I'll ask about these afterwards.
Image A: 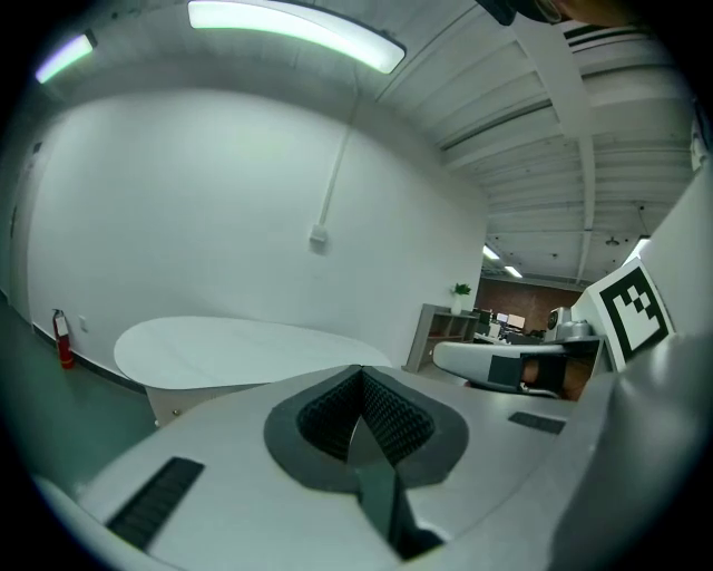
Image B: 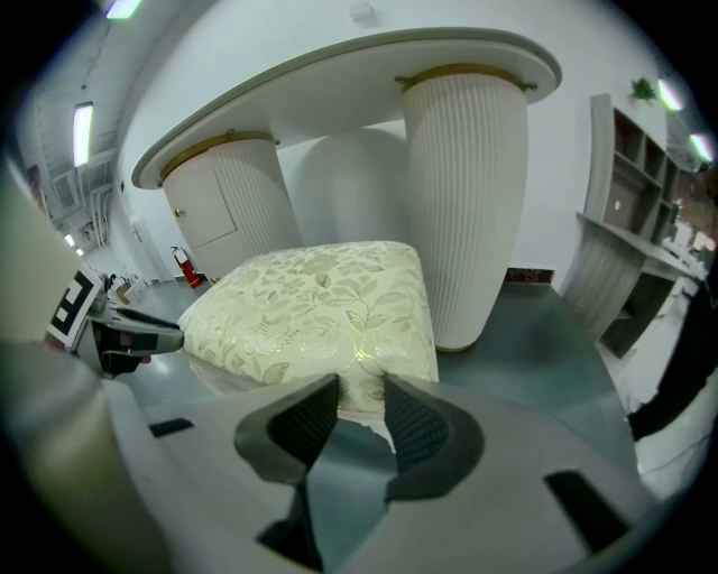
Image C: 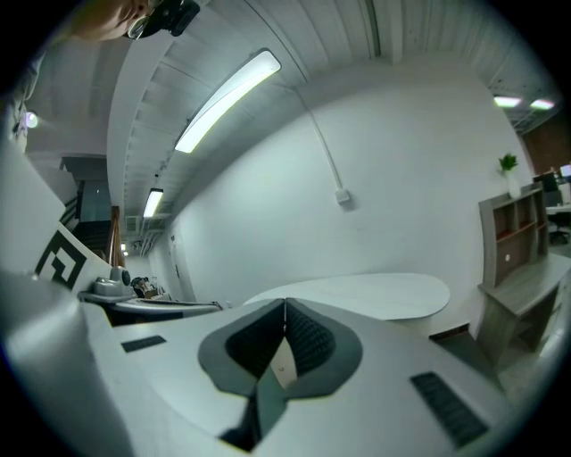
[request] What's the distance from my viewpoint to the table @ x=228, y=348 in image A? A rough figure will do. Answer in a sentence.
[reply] The estimated depth of the table @ x=228, y=348 in image A from the camera is 541 mm.
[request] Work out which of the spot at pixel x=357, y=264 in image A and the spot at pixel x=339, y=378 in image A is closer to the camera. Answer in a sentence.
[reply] Checking the spot at pixel x=357, y=264 in image A against the spot at pixel x=339, y=378 in image A, the one with less depth is the spot at pixel x=339, y=378 in image A.
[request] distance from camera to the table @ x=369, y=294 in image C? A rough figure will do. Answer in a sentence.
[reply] The camera's distance to the table @ x=369, y=294 in image C comes out to 592 mm.
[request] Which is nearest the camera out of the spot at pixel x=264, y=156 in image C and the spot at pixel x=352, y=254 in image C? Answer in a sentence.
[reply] Of the two, the spot at pixel x=264, y=156 in image C and the spot at pixel x=352, y=254 in image C, the one nearest the camera is the spot at pixel x=352, y=254 in image C.
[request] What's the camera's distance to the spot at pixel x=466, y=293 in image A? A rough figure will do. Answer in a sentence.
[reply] Measured from the camera, the spot at pixel x=466, y=293 in image A is 1439 mm away.
